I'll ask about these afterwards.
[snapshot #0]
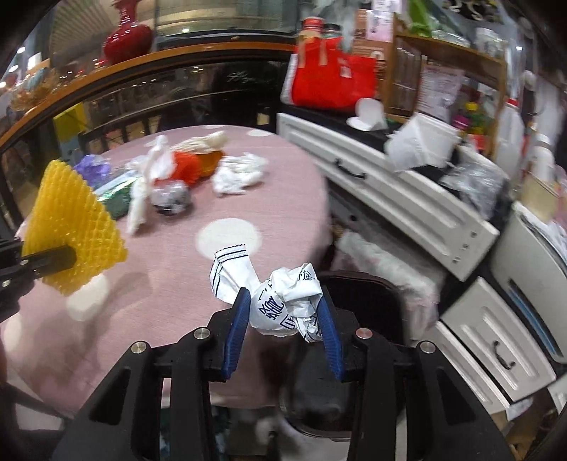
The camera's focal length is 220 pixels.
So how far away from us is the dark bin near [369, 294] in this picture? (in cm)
About 41.3 cm.
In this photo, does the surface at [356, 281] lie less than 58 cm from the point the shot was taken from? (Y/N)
Y
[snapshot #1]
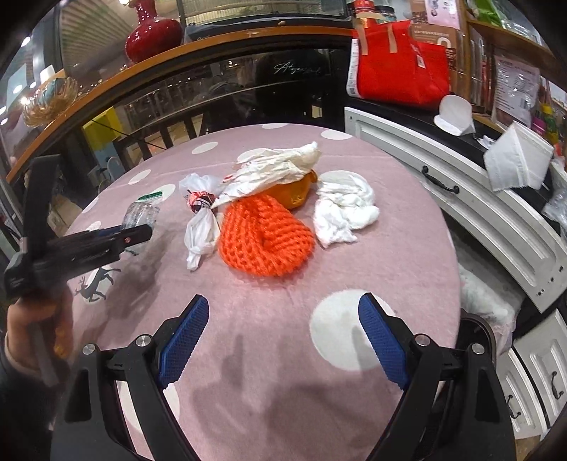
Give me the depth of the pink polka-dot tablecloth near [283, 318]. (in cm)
16.3 cm, roughly.
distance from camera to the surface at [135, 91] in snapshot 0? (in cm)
80.3 cm from the camera.
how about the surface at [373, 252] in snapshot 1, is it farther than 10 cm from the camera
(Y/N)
Y
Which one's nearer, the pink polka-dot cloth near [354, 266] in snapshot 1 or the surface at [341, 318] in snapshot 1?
The closer one is the surface at [341, 318] in snapshot 1.
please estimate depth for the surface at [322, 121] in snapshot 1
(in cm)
Close to 123.5 cm.
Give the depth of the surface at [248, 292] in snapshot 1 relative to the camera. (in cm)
I'd estimate 18.5 cm.
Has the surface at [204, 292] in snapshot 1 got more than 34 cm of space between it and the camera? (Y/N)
N
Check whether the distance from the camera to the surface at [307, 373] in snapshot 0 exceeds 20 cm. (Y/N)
Y
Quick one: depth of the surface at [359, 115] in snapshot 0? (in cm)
The camera is 52.3 cm from the surface at [359, 115] in snapshot 0.
